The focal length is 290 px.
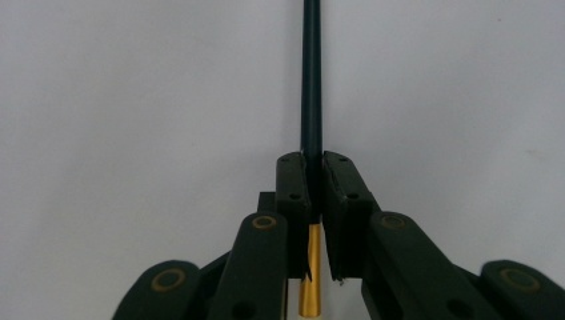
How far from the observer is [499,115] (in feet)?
0.367

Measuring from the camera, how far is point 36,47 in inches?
4.64

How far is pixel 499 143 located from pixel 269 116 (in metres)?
0.091

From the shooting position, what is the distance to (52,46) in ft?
0.386

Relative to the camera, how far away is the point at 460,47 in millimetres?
111

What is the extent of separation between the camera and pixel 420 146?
114 mm

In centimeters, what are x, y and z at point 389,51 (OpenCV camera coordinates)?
(4.2, -4.2, 11.2)

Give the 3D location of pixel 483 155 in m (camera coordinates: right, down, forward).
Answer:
(0.079, -0.002, 0.113)

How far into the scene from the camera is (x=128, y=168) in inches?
4.68

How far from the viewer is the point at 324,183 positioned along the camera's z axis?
9.1 centimetres

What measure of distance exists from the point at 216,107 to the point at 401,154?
7.6 cm

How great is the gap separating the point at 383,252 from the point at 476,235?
0.260ft

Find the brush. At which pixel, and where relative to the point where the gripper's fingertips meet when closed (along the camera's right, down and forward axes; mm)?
[311,79], offset (1, -38, -4)

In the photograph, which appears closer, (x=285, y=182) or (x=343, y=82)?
(x=285, y=182)

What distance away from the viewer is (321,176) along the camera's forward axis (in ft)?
0.307

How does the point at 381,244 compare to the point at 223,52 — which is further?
the point at 223,52

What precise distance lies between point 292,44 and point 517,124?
0.306 ft

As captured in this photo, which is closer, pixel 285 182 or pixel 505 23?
pixel 285 182
